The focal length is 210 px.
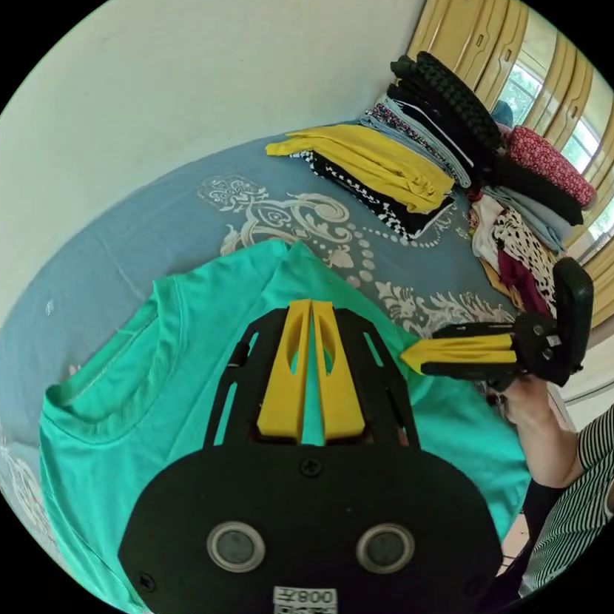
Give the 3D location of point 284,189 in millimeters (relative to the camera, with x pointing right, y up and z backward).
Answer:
(-48, 246, -393)

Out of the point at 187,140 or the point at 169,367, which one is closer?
the point at 169,367

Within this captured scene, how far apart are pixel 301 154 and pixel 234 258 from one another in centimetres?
37.3

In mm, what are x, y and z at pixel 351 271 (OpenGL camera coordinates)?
(70, 57, -319)

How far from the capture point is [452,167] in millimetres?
497

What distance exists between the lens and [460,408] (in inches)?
8.95

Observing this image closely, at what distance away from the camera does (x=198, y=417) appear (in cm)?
19.1

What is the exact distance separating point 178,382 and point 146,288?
0.146 meters

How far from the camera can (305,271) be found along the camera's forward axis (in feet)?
0.920

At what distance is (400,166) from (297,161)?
0.259m

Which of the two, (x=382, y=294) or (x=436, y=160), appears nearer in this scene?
(x=382, y=294)

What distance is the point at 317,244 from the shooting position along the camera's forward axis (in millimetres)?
334

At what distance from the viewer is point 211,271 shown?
10.12 inches

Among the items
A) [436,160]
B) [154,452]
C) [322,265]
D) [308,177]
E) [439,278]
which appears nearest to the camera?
[154,452]

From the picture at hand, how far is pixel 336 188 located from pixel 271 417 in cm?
48.1

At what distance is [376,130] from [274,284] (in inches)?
26.47

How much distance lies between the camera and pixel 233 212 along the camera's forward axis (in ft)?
1.105

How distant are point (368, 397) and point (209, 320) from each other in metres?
0.221

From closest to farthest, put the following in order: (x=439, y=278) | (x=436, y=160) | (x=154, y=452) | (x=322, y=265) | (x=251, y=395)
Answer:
(x=251, y=395) < (x=154, y=452) < (x=322, y=265) < (x=439, y=278) < (x=436, y=160)

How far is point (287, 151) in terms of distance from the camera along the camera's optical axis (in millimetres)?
425

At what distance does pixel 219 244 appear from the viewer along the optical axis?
11.88 inches

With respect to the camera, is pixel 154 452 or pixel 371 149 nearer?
pixel 154 452

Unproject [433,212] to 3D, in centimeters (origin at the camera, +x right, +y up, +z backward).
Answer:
(29.8, 22.4, -40.7)
